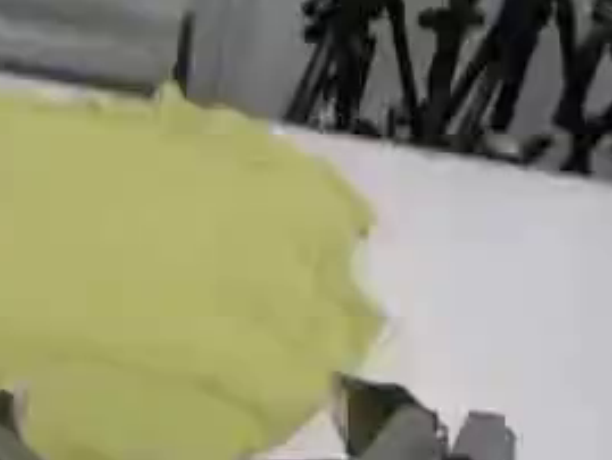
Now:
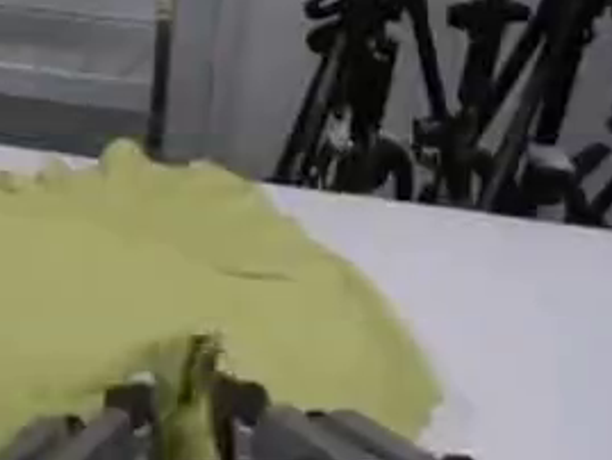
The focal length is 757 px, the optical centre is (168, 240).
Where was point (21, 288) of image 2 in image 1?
[124, 158]
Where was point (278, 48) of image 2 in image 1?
[276, 45]
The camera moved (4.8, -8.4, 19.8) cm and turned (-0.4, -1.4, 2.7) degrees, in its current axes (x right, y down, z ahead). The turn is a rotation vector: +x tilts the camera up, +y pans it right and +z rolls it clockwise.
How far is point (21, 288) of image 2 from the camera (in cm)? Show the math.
Match in image 1: (124, 158)
Lens distortion: small
Corrected for the turn = (124, 158) rotated by (0.4, 1.4, -2.7) degrees = (139, 154)
Disparity in y = 154 - 288 = -134 px
Pixels from centre = 154 - 240 = -86 px
Depth = (focal length · move down - pixels from centre · move ahead) / disparity = (757 · (-8.4) - (-86) · 19.8) / (-134) = (-6358.8 - (-1702.8)) / (-134) = -4656 / (-134) = 34.7 cm
